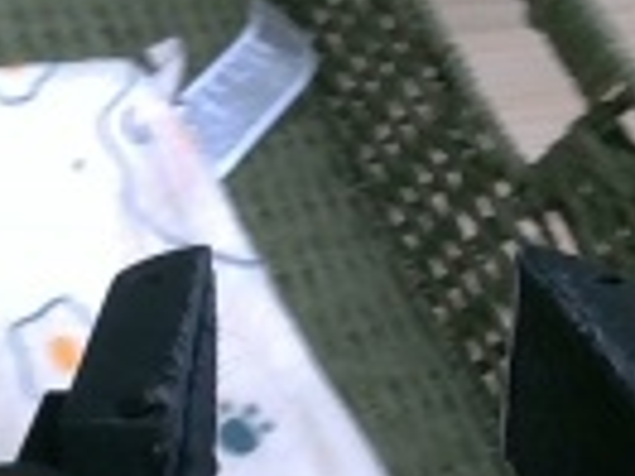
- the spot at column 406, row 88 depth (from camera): 12.5 inches
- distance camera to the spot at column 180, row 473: 3.1 inches
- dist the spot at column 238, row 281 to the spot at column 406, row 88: 3.2 inches
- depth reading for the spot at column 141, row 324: 3.5 inches
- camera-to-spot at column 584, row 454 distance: 3.3 inches
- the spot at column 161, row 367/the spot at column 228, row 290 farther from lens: the spot at column 228, row 290
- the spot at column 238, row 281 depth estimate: 11.3 inches
